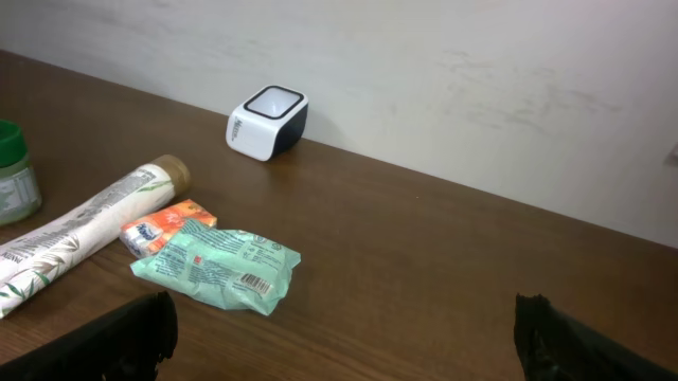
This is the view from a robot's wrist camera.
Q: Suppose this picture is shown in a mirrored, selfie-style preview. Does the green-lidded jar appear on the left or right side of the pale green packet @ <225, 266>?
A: right
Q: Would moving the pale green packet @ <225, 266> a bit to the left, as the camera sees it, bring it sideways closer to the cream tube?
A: yes
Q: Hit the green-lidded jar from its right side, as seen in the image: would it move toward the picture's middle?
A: no
